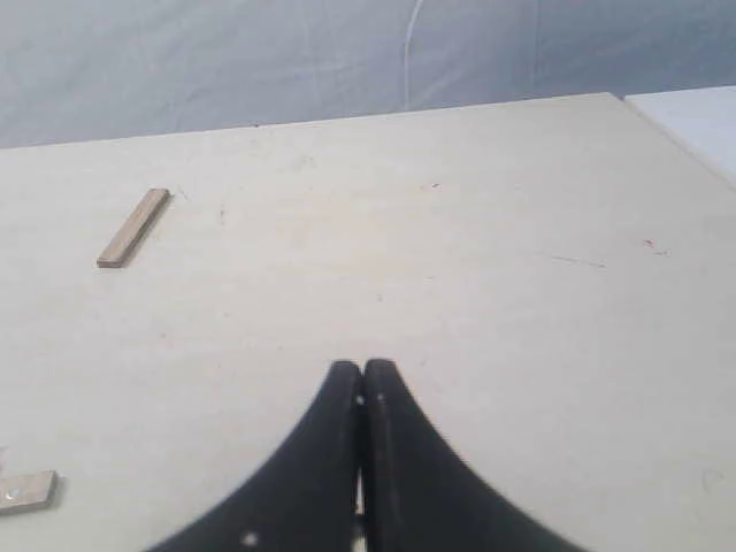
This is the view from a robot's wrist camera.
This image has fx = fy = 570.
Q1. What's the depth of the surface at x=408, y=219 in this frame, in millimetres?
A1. 487 mm

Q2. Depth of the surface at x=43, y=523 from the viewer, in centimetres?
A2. 28.5 cm

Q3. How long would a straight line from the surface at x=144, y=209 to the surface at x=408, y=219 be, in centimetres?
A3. 23.6 cm

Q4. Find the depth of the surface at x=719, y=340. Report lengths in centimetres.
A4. 35.8 cm

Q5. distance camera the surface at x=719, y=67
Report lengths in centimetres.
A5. 79.2 cm

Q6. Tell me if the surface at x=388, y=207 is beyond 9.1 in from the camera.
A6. Yes

